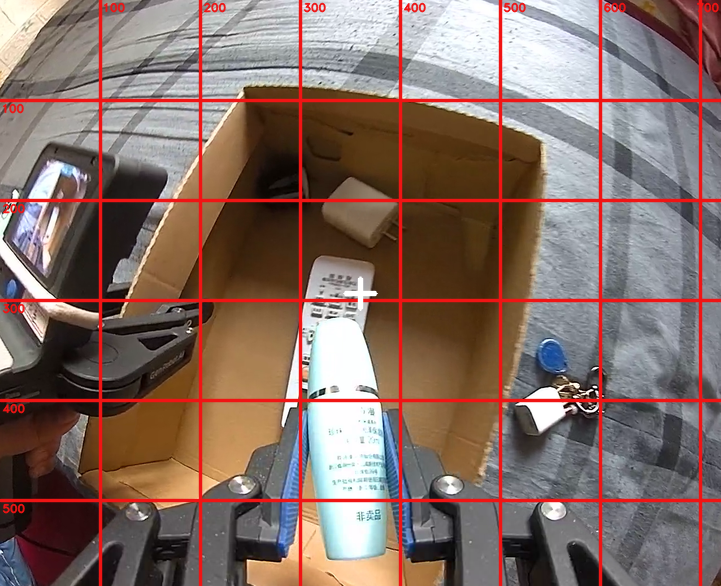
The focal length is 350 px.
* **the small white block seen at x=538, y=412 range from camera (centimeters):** 22.7
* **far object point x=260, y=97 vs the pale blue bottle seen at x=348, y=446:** point x=260, y=97
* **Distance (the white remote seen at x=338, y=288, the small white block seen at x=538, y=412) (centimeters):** 17.9
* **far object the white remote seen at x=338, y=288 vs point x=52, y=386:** white remote seen at x=338, y=288
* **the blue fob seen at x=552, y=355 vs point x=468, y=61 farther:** point x=468, y=61
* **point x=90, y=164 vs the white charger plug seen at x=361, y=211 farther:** white charger plug seen at x=361, y=211
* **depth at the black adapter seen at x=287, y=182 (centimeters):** 28.2
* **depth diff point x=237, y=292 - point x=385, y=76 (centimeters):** -6.6
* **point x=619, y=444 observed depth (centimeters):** 22.5
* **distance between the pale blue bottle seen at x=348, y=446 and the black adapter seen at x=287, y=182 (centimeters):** 23.7
